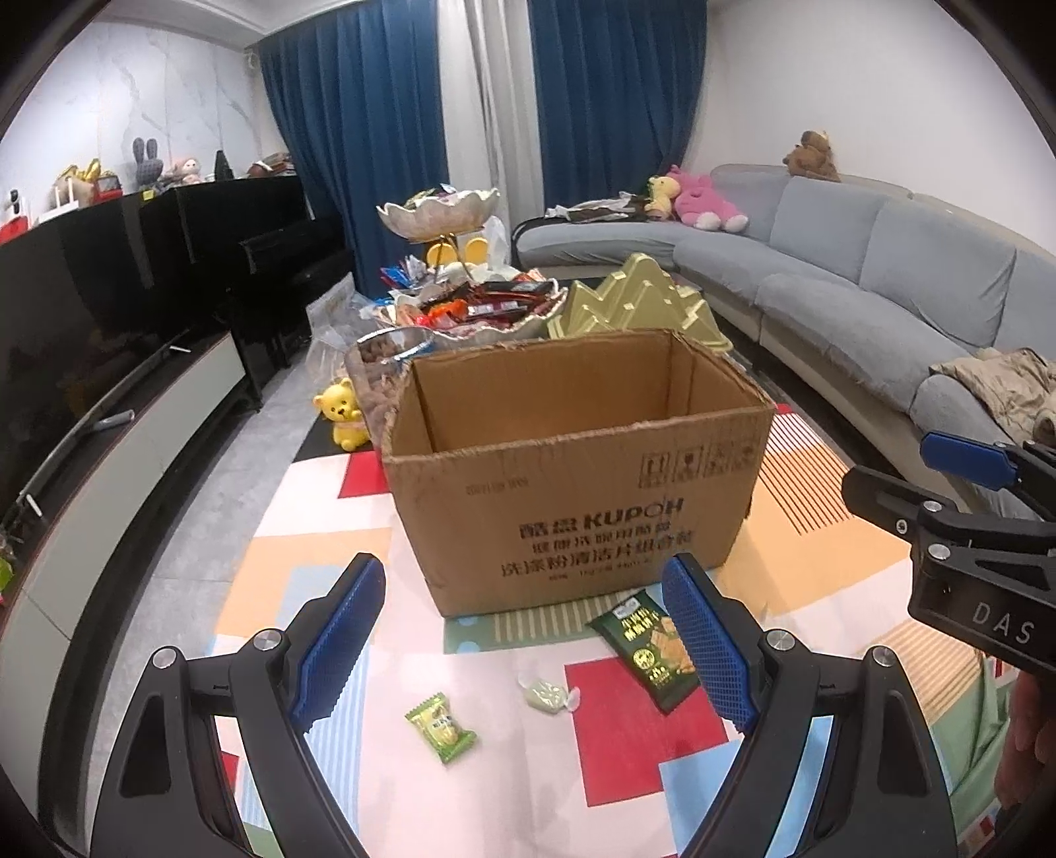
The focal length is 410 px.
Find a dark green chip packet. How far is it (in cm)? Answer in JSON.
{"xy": [635, 627], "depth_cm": 25.6}
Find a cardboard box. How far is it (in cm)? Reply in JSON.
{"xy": [548, 472], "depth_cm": 20.9}
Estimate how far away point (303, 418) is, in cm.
141.5
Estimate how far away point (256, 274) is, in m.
1.267
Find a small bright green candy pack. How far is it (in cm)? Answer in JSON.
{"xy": [434, 722], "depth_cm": 21.0}
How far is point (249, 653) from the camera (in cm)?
6.4
